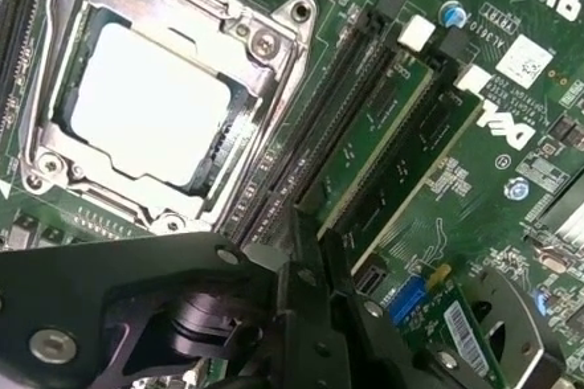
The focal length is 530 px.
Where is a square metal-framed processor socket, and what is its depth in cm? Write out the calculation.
Pixel: (164, 82)
Edge pixels: (37, 64), (275, 125)
Size in pixels = sqrt((275 - 37)**2 + (125 - 64)**2) = 246 px
Physical size ~ 7.7 cm
Distance = focal length * physical size / size in pixels = 530 * 7.7 / 246 = 16.6 cm
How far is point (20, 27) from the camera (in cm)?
16.0
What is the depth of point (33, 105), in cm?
16.8
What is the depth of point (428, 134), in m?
0.156
